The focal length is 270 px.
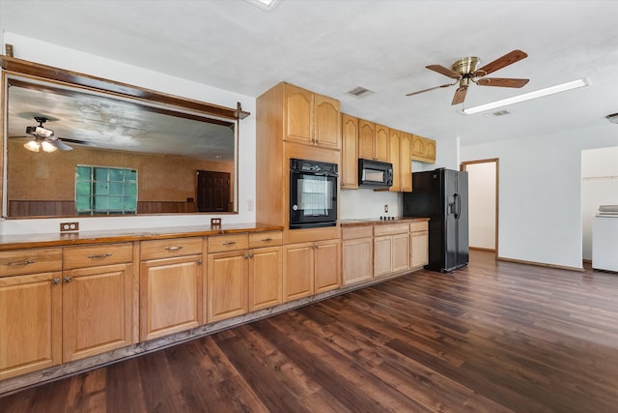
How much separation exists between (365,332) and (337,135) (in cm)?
225

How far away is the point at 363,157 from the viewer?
13.3 feet

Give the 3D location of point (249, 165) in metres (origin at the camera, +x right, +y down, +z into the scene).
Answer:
(-0.73, -0.50, 3.27)

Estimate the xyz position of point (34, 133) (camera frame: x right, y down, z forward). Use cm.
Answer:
(-222, -58, 214)

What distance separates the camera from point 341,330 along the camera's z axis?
2535mm

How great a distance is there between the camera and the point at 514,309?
9.85 feet

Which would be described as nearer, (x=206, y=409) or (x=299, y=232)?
(x=206, y=409)

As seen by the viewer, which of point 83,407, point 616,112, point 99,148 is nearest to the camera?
point 83,407

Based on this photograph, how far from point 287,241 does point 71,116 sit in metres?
2.23

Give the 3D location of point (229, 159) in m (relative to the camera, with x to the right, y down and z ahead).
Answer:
(-0.94, -0.56, 3.13)

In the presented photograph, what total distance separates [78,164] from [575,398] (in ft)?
13.2

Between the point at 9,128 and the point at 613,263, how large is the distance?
8.17m

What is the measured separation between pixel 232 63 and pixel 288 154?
3.31 feet

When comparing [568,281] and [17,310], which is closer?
[17,310]

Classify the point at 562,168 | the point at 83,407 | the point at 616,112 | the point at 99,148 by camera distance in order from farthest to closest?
the point at 562,168 → the point at 616,112 → the point at 99,148 → the point at 83,407

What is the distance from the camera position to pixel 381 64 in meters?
2.53

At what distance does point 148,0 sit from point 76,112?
1.23 metres

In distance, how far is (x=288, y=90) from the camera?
2.91 metres

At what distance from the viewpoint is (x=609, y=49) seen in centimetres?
227

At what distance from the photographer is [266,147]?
311cm

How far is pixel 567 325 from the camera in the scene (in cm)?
263

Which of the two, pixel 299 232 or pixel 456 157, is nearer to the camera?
pixel 299 232

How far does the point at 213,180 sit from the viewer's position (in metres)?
3.02
